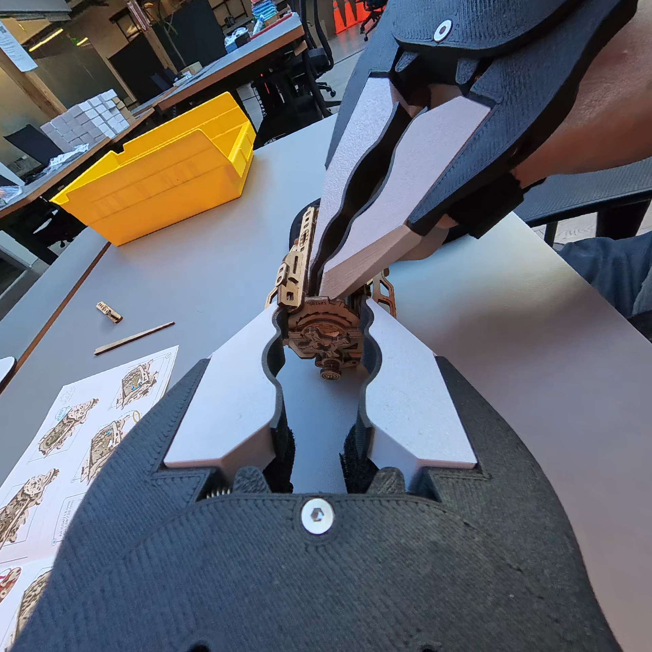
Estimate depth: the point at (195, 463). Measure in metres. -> 0.063
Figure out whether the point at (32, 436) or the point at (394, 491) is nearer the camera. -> point at (394, 491)
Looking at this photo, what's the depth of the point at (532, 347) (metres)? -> 0.156
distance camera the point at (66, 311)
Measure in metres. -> 0.407
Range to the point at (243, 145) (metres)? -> 0.455
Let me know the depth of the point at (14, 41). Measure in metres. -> 2.920
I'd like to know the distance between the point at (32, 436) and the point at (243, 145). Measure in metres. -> 0.472
